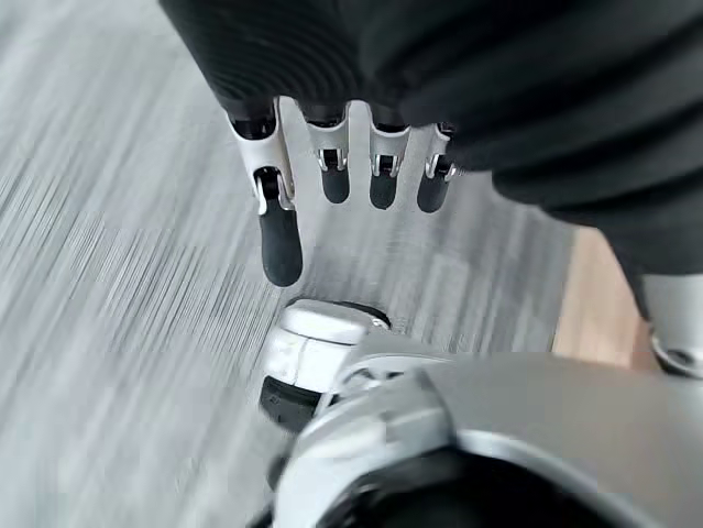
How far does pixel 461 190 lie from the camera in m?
0.67

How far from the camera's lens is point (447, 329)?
0.62m

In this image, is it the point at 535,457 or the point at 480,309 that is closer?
the point at 535,457

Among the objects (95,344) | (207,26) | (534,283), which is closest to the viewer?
(207,26)

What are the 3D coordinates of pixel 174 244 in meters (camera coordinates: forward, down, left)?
(0.581, -0.031, 0.292)

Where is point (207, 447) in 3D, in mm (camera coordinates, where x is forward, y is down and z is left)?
(532, 287, 225)

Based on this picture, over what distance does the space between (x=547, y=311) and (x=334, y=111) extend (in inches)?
26.08

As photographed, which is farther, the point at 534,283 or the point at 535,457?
the point at 534,283

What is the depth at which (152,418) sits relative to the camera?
53.0cm

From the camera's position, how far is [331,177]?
177mm

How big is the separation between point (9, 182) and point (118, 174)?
0.529 feet

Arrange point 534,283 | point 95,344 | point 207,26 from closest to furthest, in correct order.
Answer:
point 207,26 → point 95,344 → point 534,283

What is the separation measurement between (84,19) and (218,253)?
475 millimetres

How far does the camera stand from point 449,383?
11.4 centimetres

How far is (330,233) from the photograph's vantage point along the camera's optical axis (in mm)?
620

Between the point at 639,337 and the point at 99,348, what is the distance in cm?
90.1

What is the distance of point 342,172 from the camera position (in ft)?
0.58

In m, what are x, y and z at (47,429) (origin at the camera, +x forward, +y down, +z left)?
(0.510, 0.247, 0.452)

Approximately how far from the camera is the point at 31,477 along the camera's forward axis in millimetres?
496

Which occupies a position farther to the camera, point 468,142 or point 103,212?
point 103,212

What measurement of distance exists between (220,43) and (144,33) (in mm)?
758

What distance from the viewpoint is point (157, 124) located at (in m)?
0.61

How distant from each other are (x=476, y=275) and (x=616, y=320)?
25.0 cm
